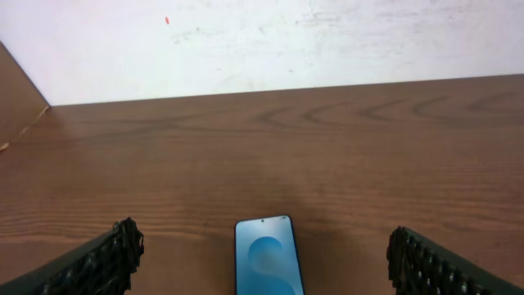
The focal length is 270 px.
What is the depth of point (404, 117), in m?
0.484
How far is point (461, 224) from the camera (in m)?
0.326
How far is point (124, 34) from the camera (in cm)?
52.0
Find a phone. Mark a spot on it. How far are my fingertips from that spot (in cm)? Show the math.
Where the fingertips would meet: at (261, 242), depth ~ 9.5 cm
Phone: at (268, 275), depth ~ 29.6 cm
Ahead = object depth - fingertip depth = 29.6 - 9.5 = 20.1 cm
Right of the fingertips ~ 0.5 cm
Down from the fingertips ~ 10.9 cm
Total distance = sqrt(ahead**2 + right**2 + down**2) = sqrt(20.1**2 + 0.5**2 + 10.9**2) = 22.9 cm
